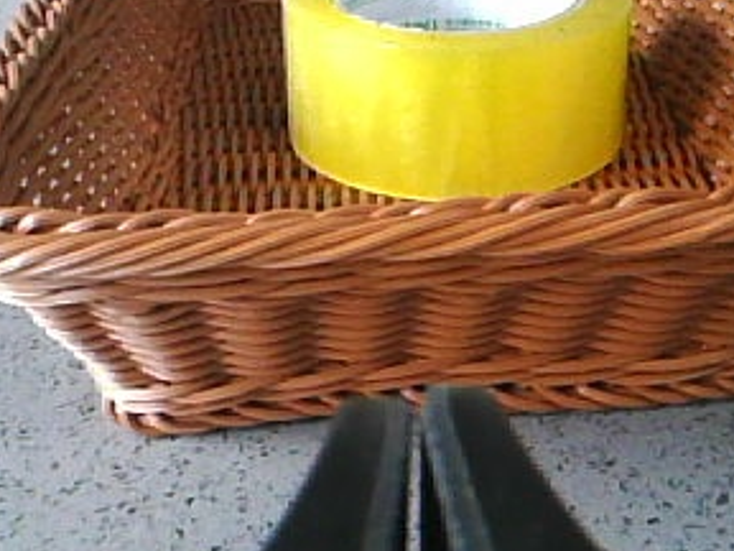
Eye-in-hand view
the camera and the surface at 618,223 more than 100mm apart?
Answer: Yes
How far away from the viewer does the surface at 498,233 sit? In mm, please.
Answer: 245mm
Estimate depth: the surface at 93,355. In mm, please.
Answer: 286mm
